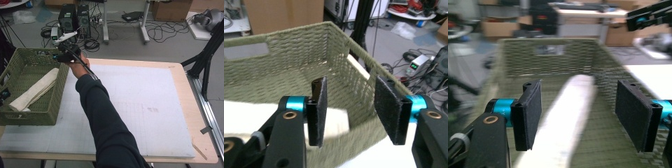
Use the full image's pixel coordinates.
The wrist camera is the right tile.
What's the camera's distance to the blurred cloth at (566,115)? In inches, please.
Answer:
12.0 in
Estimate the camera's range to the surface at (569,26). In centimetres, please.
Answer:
189.4 cm
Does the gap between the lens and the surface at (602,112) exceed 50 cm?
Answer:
No
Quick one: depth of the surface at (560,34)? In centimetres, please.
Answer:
193.3 cm
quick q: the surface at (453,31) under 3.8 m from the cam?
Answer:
Yes
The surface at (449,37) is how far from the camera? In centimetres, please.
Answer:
221.4 cm
